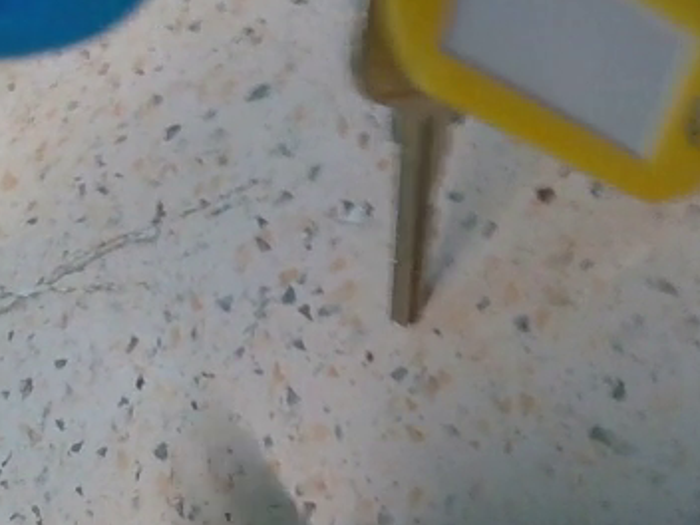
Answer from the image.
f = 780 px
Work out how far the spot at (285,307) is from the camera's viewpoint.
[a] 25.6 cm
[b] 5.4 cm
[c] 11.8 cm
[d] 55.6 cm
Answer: c
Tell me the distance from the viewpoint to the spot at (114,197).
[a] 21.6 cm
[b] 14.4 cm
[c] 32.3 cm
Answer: b
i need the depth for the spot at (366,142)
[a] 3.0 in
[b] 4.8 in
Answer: b
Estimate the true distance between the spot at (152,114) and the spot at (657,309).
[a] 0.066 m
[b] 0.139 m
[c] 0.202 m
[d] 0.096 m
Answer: d
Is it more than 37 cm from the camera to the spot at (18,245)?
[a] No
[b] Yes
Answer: a
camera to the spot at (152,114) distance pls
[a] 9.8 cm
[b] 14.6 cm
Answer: b
